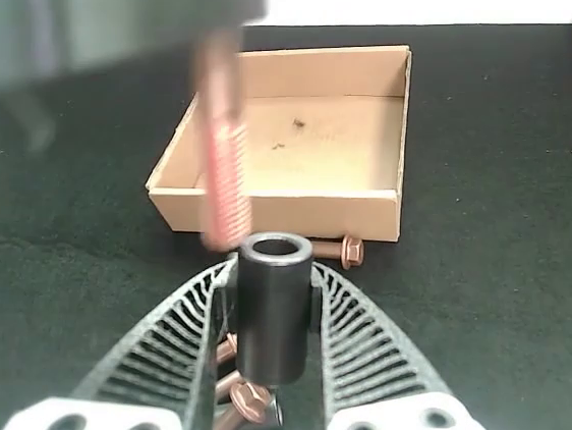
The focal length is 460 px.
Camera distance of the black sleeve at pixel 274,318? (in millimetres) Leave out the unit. 117
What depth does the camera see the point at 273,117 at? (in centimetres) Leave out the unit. 39.2
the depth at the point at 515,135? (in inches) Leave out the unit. 13.2
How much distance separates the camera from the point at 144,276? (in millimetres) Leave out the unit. 318
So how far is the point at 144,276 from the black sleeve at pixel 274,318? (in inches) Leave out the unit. 8.7
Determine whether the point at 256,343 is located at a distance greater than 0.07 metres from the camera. Yes
